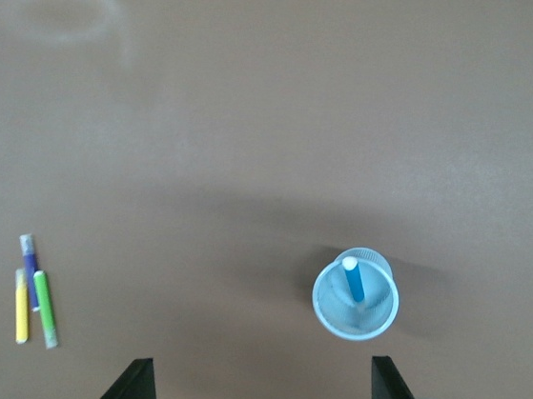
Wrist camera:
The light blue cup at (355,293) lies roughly 29.8 centimetres from the fingertips.
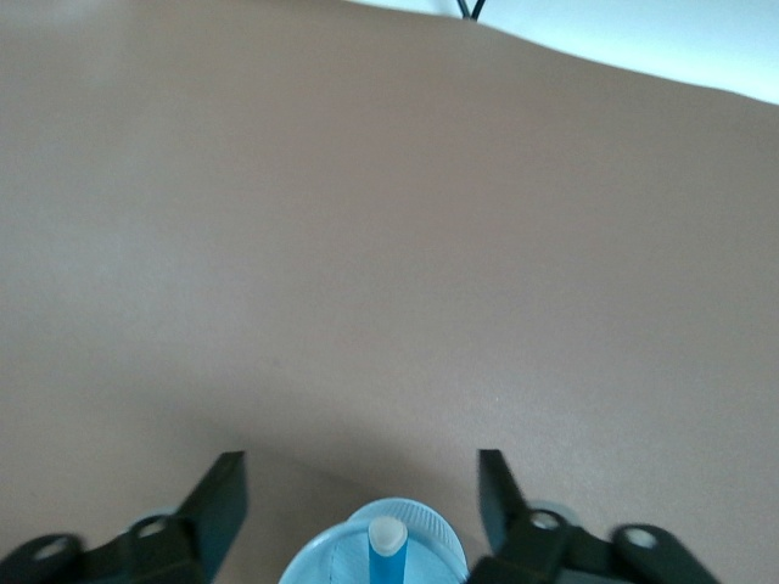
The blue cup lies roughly 8.0 centimetres from the fingertips.
